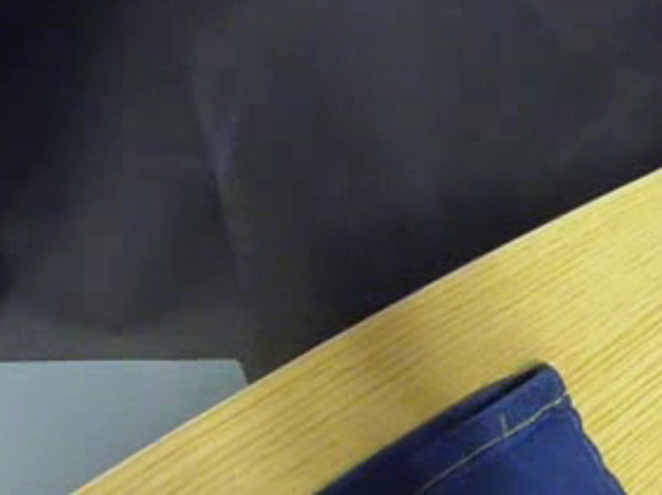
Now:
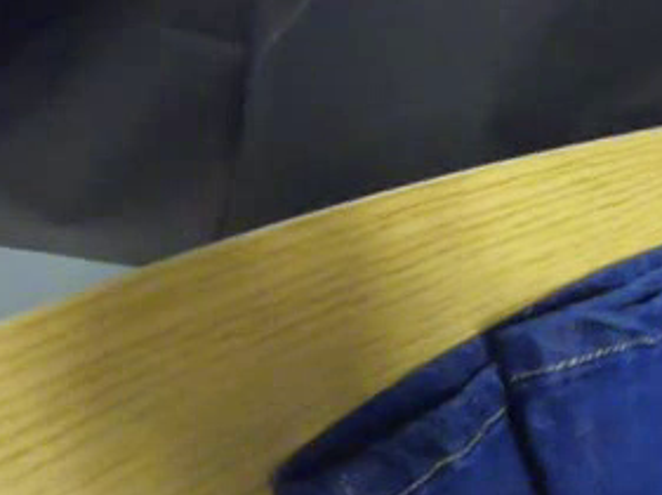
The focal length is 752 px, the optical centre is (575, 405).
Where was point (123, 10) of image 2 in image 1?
[92, 150]
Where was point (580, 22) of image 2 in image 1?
[488, 90]
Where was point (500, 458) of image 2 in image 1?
out of view
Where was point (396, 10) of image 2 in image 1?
[321, 110]
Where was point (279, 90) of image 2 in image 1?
[251, 196]
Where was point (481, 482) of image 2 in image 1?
out of view
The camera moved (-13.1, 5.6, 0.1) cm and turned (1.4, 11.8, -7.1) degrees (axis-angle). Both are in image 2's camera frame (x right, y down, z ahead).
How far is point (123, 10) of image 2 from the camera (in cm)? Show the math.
In image 1: (92, 150)
Lens distortion: too large to triangulate
Estimated depth ≈ 43.7 cm
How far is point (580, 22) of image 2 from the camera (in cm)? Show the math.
In image 1: (488, 90)
Lens distortion: too large to triangulate
Estimated depth ≈ 46.5 cm
